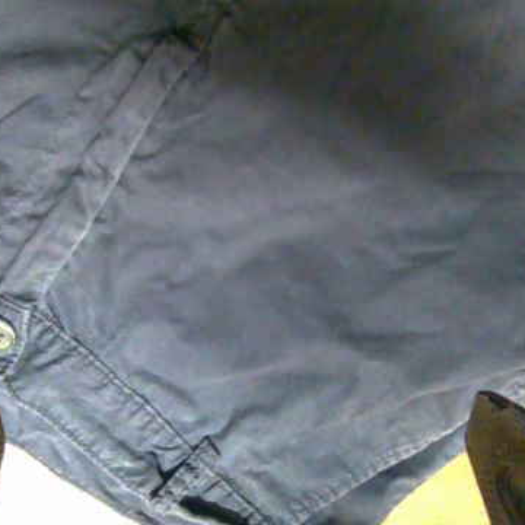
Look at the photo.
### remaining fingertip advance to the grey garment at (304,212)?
Something like 14.4 cm.

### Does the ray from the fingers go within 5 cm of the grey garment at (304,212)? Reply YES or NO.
YES

